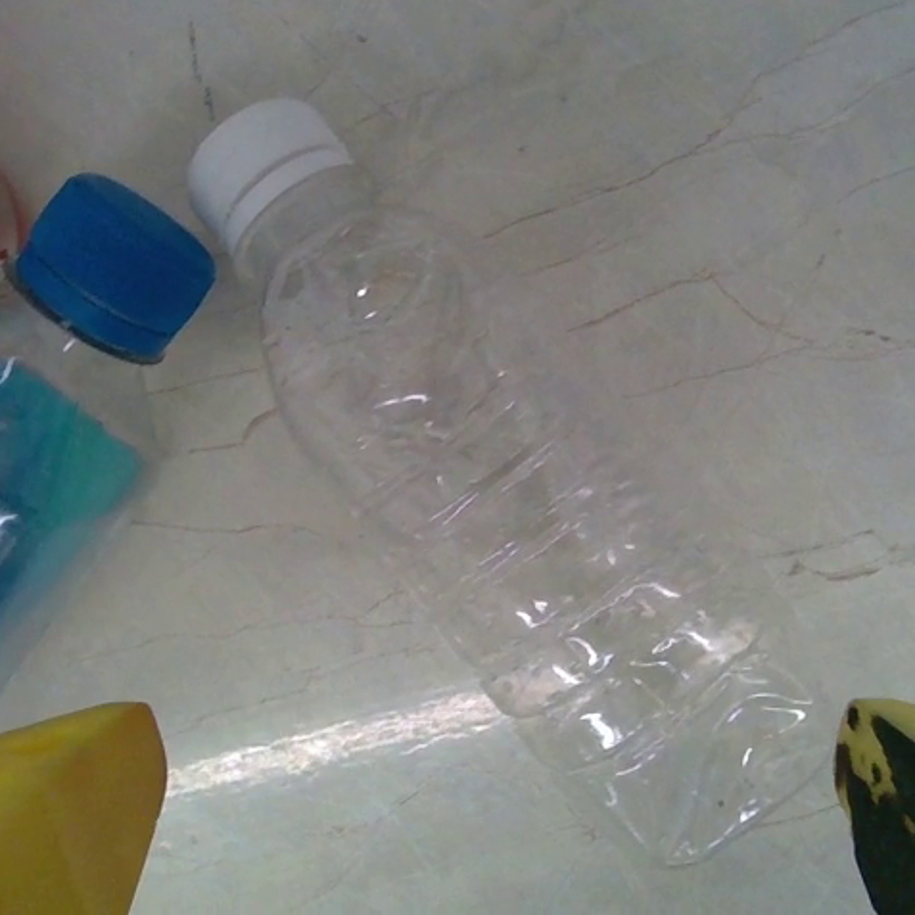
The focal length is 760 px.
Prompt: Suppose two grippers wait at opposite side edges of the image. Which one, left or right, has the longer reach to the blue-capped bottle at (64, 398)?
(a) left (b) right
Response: (b)

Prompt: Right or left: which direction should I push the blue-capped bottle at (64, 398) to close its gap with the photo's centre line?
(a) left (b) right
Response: (b)

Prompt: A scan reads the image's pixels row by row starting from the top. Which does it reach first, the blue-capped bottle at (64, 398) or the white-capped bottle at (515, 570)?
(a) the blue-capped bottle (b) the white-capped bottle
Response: (a)

